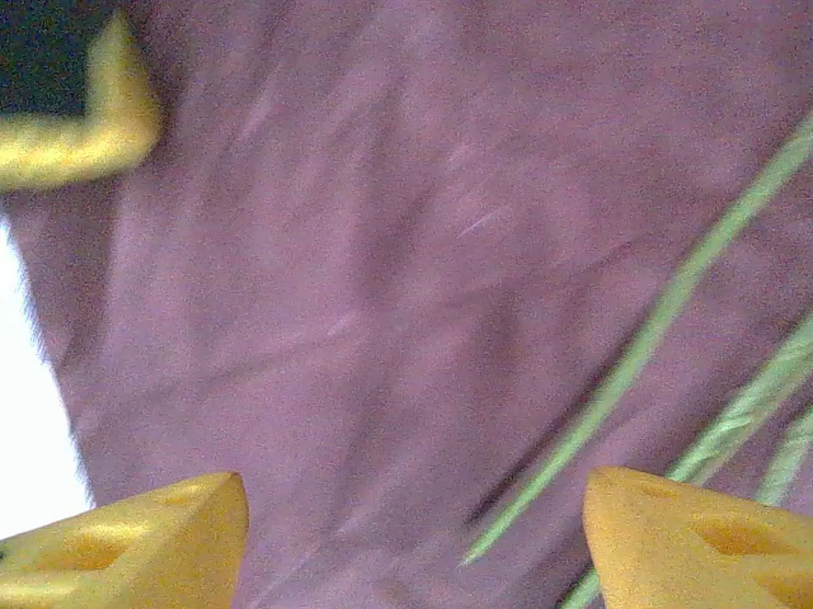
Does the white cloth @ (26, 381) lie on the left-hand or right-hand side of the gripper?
I'm going with left.

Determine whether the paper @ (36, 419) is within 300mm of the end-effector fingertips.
Yes

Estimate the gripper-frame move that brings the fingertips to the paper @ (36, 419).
It's 0.160m left, 0.062m down and 0.101m forward.

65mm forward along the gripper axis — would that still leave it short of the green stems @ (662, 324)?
Yes

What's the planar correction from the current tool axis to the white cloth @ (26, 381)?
The gripper should go 0.164m left and 0.047m down.

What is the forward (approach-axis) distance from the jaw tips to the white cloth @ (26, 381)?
0.107m forward.

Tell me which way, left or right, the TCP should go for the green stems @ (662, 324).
I'm going with right.

